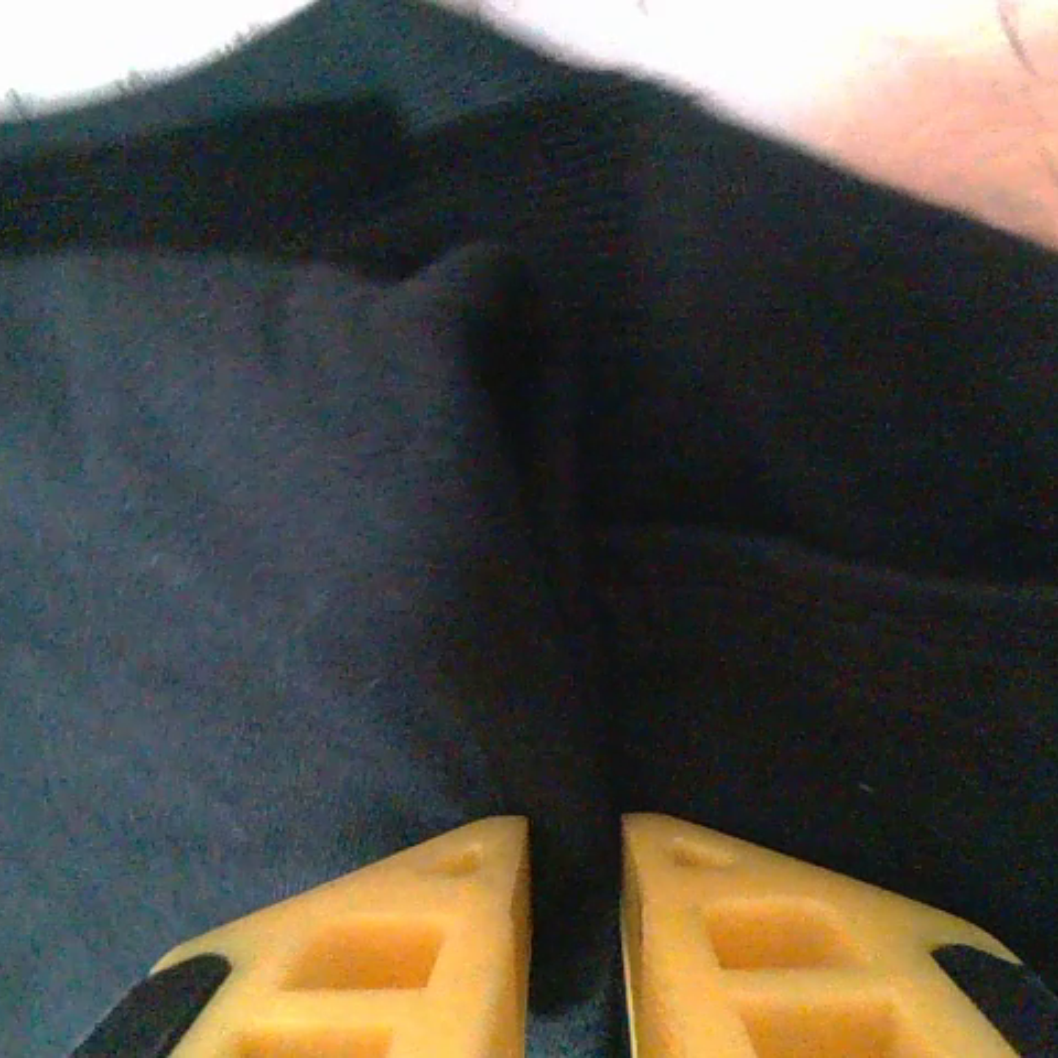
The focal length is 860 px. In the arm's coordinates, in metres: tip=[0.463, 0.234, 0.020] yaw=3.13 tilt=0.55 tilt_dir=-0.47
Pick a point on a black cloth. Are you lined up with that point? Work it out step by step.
Black cloth: at (351, 486)
Where the gripper would land: (577, 856)
Gap right in the picture: about -0.023 m
Gap up in the picture: about 0.040 m
Picture right, in the arm's axes = (cos(yaw), sin(yaw)) = (cos(3.13), sin(3.13)) = (-1.000, 0.012)
Picture up, in the arm's axes = (-sin(yaw), cos(yaw)) = (-0.012, -1.000)
Move = gap right * picture right + gap up * picture up = -0.023 * (-1.000, 0.012) + 0.040 * (-0.012, -1.000) = (0.023, -0.040) m
Target = tip + move = (0.463, 0.234) + (0.023, -0.040) = (0.486, 0.194) m
Length of the move = sqrt(0.023^2 + (-0.040)^2) = 0.046 m
Lined up (within 0.02 m)? 0.046 >= 0.02, so no
